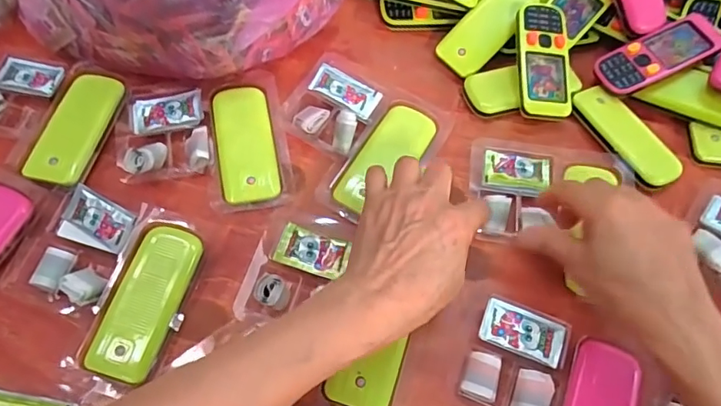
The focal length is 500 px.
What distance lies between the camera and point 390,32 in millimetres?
494

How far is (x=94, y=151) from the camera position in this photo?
40.0 centimetres

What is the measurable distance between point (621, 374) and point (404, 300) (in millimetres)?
168

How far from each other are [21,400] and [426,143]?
328 mm

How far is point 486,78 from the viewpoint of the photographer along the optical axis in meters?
0.45

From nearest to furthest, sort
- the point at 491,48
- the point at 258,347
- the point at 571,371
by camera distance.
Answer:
the point at 258,347 < the point at 571,371 < the point at 491,48

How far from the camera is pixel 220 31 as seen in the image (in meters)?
0.38

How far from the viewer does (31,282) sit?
344 millimetres

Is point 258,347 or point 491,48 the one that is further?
point 491,48

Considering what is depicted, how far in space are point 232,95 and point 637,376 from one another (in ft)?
1.20

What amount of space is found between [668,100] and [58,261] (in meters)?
0.51

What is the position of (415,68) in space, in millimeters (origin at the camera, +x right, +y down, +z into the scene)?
(52, -127, 471)

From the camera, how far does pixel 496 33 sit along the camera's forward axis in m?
0.46

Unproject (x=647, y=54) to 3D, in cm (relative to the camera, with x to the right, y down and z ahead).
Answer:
(25.1, -13.0, 43.8)

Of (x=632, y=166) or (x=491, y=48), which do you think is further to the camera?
(x=491, y=48)

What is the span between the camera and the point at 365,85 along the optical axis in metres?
0.43

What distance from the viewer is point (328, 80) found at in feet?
1.40

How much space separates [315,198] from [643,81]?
0.989 ft

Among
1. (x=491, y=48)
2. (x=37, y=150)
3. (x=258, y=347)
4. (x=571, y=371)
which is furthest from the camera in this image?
(x=491, y=48)

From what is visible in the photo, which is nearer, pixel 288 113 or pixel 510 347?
pixel 510 347

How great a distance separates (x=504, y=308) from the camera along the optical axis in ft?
1.14

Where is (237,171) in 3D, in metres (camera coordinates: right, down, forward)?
(-0.097, -0.024, 0.393)
